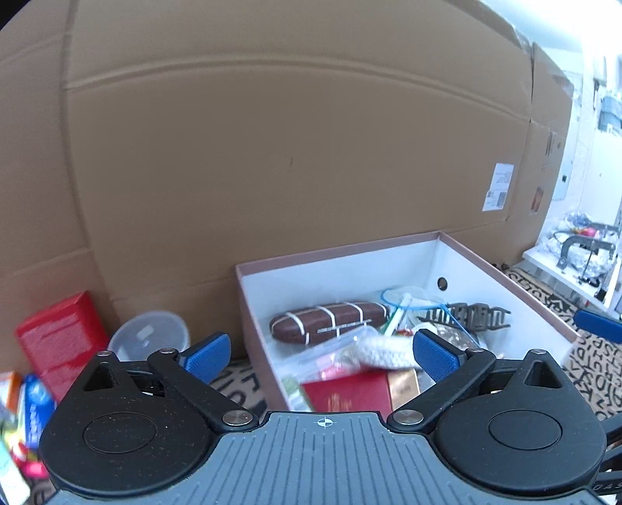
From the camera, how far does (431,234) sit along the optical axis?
15.95 inches

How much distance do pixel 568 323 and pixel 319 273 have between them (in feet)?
1.636

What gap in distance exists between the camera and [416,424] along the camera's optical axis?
2.21 inches

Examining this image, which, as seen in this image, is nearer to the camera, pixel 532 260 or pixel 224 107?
pixel 224 107

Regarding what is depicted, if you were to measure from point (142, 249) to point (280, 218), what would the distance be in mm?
144

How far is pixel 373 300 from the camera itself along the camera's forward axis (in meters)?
0.409

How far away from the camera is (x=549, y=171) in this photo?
537 millimetres

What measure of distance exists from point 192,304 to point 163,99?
21.2 cm

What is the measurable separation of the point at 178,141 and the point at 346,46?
18.0 centimetres

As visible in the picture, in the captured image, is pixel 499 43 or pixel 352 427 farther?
pixel 499 43

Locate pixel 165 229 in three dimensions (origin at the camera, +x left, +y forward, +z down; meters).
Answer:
(0.148, 0.244, -0.032)

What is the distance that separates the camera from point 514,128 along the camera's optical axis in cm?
38.3

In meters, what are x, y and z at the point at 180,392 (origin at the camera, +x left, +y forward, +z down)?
(0.039, 0.068, 0.036)

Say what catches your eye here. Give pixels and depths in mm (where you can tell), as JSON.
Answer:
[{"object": "blue-rimmed fine-mesh net", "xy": [407, 298]}, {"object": "tall brown cardboard sheet", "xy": [295, 155], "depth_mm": 264}, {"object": "clear plastic tub", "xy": [150, 340]}, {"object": "red rectangular carton", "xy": [65, 342]}, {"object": "letter-patterned rug", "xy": [241, 383], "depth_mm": 302}, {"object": "dark red booklet", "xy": [349, 394], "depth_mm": 226}]

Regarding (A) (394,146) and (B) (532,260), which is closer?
(A) (394,146)

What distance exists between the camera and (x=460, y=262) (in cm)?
38.3

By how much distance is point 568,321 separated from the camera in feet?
1.349

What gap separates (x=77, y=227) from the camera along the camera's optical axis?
0.199m
